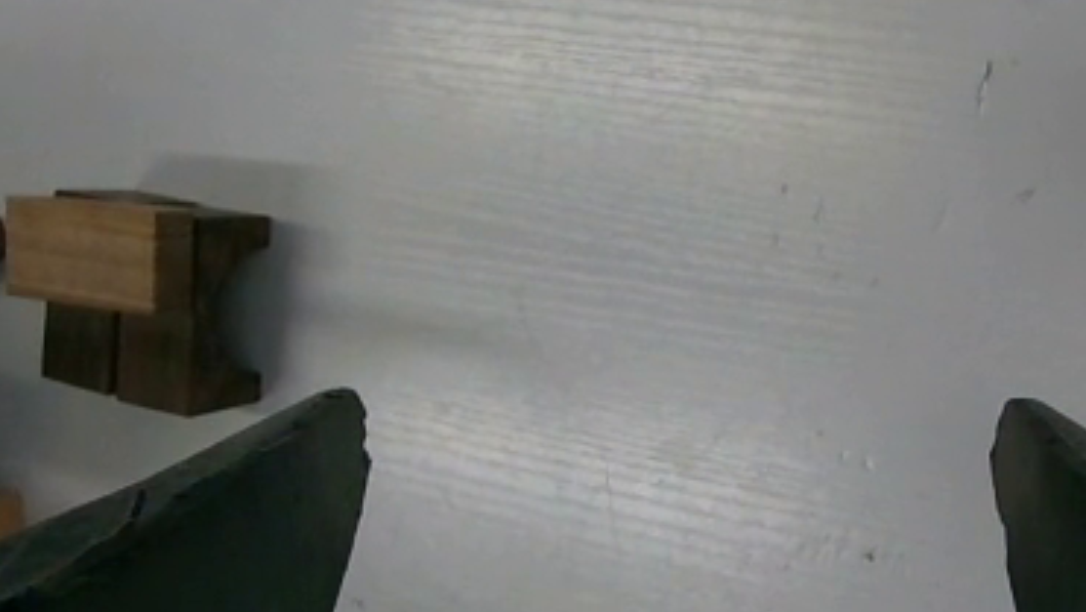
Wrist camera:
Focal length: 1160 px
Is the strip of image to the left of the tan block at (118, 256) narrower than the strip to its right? Yes
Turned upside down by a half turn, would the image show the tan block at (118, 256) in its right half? Yes
